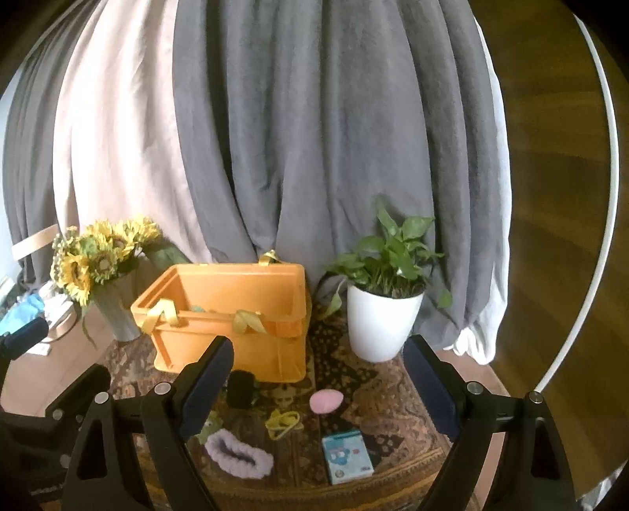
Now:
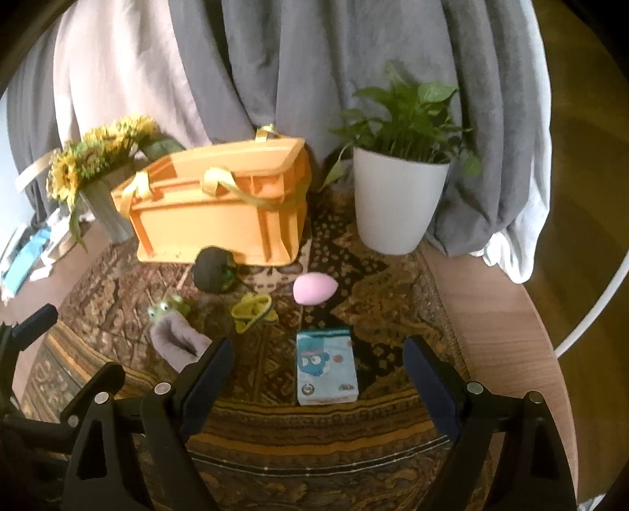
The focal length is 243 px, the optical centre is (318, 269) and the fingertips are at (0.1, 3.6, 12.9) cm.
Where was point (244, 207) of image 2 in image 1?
[264, 339]
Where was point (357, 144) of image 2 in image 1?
[352, 281]
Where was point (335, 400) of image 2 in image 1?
[357, 478]
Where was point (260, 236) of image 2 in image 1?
[276, 360]
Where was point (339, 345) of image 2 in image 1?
[355, 442]
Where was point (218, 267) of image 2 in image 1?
[247, 389]
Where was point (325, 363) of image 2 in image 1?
[347, 456]
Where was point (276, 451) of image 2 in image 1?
out of view
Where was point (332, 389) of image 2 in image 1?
[356, 471]
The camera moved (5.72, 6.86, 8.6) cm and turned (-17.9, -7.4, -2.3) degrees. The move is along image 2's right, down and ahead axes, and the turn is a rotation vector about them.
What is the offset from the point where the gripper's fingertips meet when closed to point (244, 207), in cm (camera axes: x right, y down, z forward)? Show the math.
Same point in image 1: (264, 339)
Lens distortion: small
Without the rotation = (264, 339) rotated by (17.9, 7.4, 2.3) degrees = (297, 259)
Disparity in x = 297 − 244 = 53 px
Pixels from centre = 297 − 318 = -21 px
Depth = (focal length × move right − pixels from centre × move ahead) / disparity = (243 × 5.72 − (-21) × 8.6) / 53 = (1389.96 − (-180.6)) / 53 = 1570.56 / 53 = 29.6 cm
Right of the camera ≈ -9.6 cm
Down from the camera ≈ -8.0 cm
Offset = (right, down, depth) − fingertips = (-9.6, -8.0, 29.6) − (0.1, 3.6, 12.9) = (-9.7, -11.6, 16.7) cm
Between the fingers? no
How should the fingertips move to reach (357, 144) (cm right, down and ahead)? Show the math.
Same point in image 1: (352, 281)
Lens distortion: too large to triangulate
Estimated depth ≈ 29.0 cm
Right of the camera ≈ 5.2 cm
Down from the camera ≈ -16.7 cm
Offset = (right, down, depth) − fingertips = (5.2, -16.7, 29.0) − (0.1, 3.6, 12.9) = (5.1, -20.3, 16.1) cm
Between the fingers? no
